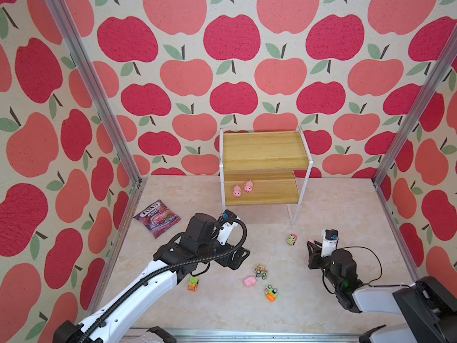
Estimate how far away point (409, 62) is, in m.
0.87
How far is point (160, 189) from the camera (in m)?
1.20
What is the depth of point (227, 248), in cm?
68.6
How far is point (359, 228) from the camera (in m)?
1.06
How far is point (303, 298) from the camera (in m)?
0.87
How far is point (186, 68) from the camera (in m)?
0.89
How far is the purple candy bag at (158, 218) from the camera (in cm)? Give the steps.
Edge pixels: (148, 228), (168, 207)
Real size ≈ 11.8 cm
Apparent size = √((168 − 148)² + (228 − 207)²) = 29 px
Focal length ≈ 250 px
Distance = focal length × real size / apparent size = 250 × 11.8 / 29 = 101.7 cm
